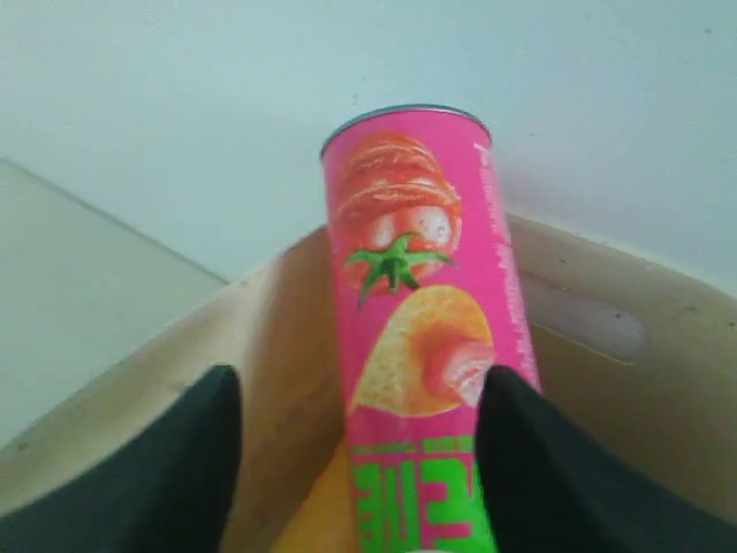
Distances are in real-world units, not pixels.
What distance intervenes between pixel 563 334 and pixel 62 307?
0.340 m

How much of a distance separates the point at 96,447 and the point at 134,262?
0.298 meters

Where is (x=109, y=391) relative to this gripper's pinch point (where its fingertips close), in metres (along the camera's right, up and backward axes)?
(-0.078, -0.011, -0.056)

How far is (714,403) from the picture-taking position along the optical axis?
21.4 cm

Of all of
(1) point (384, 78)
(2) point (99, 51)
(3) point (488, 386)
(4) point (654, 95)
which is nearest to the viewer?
(3) point (488, 386)

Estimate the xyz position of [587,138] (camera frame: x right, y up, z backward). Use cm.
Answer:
(8.4, 4.3, -21.8)

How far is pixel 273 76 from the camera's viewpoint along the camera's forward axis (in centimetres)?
29.5

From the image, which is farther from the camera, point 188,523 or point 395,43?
point 395,43

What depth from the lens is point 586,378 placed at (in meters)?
0.247

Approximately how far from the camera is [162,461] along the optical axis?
7.9cm

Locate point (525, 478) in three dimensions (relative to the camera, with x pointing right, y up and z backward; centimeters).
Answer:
(2.1, -3.0, -7.7)

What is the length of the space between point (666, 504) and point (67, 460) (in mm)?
155

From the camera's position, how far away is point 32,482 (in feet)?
0.506

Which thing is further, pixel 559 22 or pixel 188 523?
pixel 559 22

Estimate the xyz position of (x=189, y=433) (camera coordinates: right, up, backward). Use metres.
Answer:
(-0.027, -0.027, -0.087)

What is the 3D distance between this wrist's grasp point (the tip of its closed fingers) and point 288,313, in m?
0.110

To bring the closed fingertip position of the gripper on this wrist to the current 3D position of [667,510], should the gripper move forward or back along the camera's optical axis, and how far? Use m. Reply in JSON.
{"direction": "back", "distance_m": 0.052}

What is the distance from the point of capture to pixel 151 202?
1.390 feet

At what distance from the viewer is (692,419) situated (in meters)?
0.219

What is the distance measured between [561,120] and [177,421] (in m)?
0.184

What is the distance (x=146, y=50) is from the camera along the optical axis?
1.099ft

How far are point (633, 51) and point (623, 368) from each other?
0.407 feet

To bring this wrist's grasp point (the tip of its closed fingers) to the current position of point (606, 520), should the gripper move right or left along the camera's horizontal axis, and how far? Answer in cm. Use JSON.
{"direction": "right", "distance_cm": 2.8}

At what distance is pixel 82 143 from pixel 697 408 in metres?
0.418

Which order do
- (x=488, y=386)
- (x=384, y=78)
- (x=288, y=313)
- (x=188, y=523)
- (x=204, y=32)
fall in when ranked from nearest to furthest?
1. (x=188, y=523)
2. (x=488, y=386)
3. (x=288, y=313)
4. (x=384, y=78)
5. (x=204, y=32)

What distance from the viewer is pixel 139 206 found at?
43.6cm

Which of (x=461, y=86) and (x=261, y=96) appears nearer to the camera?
(x=461, y=86)
